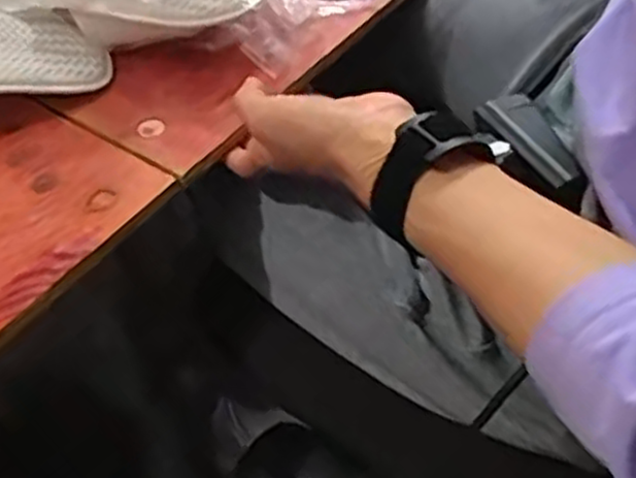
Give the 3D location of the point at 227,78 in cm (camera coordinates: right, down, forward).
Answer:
(-6.5, -11.1, 54.3)

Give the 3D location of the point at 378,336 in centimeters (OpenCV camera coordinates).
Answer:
(3.6, 6.0, 47.0)

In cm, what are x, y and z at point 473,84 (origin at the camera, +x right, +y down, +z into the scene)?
(11.3, -11.2, 58.7)

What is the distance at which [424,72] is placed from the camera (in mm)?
611

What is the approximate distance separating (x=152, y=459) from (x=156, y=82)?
19.24 inches

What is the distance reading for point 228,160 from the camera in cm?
50.4

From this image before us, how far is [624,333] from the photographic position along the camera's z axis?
0.28 metres

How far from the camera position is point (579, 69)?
0.38m

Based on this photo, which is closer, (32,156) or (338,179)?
(338,179)

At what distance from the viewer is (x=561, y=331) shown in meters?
0.29

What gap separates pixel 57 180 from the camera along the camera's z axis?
1.587 feet

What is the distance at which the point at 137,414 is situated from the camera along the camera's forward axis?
869 millimetres

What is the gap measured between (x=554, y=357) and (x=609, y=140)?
4.48 inches

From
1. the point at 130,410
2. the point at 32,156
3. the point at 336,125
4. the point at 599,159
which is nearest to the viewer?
the point at 599,159

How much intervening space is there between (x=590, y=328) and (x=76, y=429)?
2.259ft

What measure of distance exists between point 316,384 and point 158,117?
21.8cm

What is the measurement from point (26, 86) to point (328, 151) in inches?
9.50

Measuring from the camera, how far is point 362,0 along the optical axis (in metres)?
0.60

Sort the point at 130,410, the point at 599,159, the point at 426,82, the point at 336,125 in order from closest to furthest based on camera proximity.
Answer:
the point at 599,159 < the point at 336,125 < the point at 426,82 < the point at 130,410

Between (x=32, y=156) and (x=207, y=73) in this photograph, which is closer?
(x=32, y=156)

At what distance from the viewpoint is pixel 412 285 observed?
43.3 cm

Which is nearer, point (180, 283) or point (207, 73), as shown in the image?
point (207, 73)

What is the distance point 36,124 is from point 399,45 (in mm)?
284
